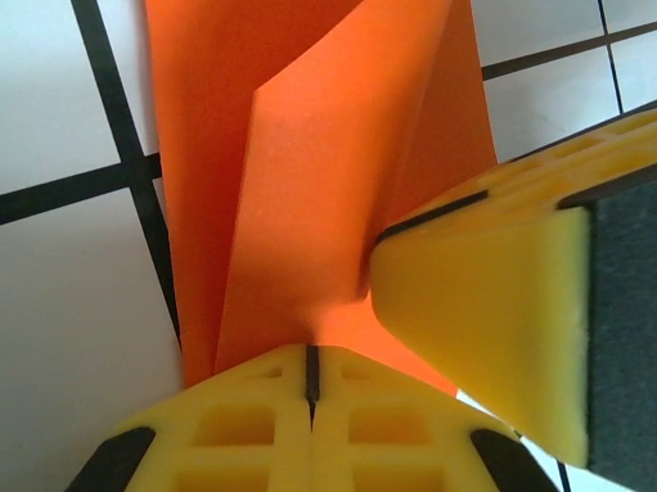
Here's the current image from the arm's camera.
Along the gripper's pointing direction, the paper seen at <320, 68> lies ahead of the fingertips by 0.011 m.
